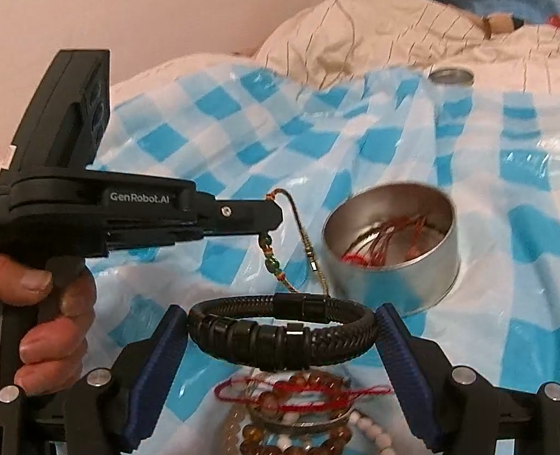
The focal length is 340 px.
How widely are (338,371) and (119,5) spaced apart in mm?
942

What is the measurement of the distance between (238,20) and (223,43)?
0.344 feet

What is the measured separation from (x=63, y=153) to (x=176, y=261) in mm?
237

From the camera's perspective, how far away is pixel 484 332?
16.8 centimetres

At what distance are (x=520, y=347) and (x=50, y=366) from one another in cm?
25.5

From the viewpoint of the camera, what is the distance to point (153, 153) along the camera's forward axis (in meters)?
0.420

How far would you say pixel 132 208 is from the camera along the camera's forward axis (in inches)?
4.92

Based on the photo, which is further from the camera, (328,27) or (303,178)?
(328,27)

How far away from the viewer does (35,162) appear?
116 mm

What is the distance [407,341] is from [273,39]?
90.4cm

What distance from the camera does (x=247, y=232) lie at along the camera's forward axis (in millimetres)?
196

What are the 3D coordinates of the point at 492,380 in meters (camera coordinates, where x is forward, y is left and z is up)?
(0.145, -0.118, -0.086)

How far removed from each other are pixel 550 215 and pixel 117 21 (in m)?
0.956

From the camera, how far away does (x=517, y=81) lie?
1.609 feet

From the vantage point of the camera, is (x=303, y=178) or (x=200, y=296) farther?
(x=303, y=178)

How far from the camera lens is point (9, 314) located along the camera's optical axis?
0.118m

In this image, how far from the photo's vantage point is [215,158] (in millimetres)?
454

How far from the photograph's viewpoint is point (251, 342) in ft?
0.288

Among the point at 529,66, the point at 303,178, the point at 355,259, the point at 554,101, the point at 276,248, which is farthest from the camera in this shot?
the point at 529,66

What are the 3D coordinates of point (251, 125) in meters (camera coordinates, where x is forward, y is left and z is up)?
(0.511, 0.045, 0.162)

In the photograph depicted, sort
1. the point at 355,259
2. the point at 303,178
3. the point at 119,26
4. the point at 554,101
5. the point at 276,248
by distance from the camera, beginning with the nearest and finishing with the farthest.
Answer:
the point at 355,259 → the point at 276,248 → the point at 303,178 → the point at 554,101 → the point at 119,26

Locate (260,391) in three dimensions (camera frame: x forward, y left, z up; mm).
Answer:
(178, 11, -96)

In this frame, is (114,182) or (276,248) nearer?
(114,182)
